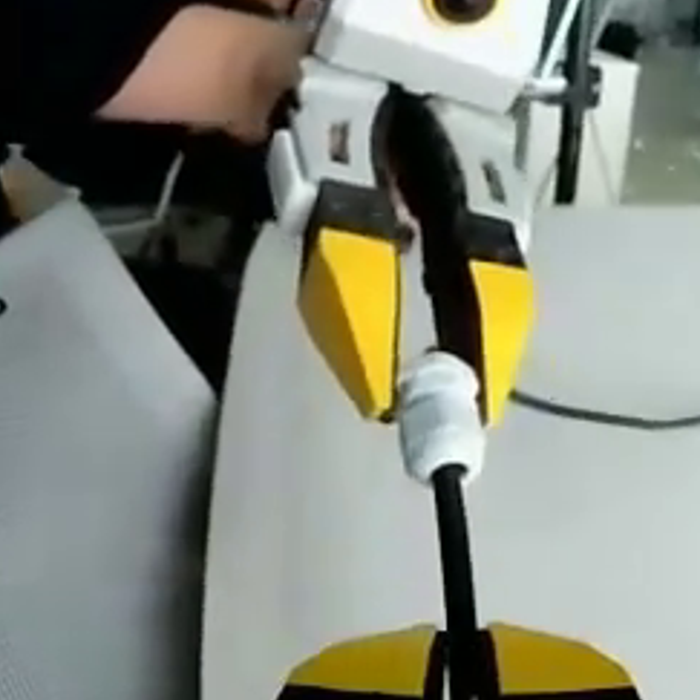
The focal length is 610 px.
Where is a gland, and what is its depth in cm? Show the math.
Pixel: (442, 416)
Opposite edges: (395, 423), (475, 411)
Span in pixels = sqrt((475 - 395)**2 + (423 - 411)**2) = 81 px
True span ~ 1.9 cm
Depth = focal length * true span / span in pixels = 610 * 1.9 / 81 = 14.3 cm
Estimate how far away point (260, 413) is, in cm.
39.4
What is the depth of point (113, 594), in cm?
25.0
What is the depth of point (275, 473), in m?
0.348
